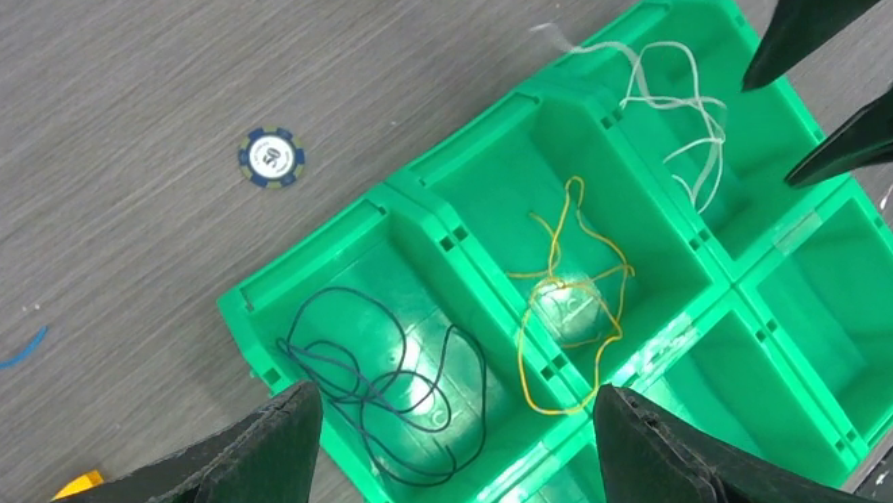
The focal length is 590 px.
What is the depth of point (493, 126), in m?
0.360
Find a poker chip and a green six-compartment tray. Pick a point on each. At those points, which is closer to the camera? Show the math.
Poker chip: pixel (272, 157), depth: about 37.0 cm
Green six-compartment tray: pixel (781, 296), depth: about 44.7 cm
Compare the depths: 37.0 < 44.7
Closer: poker chip
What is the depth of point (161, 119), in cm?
35.8
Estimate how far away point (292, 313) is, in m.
0.353
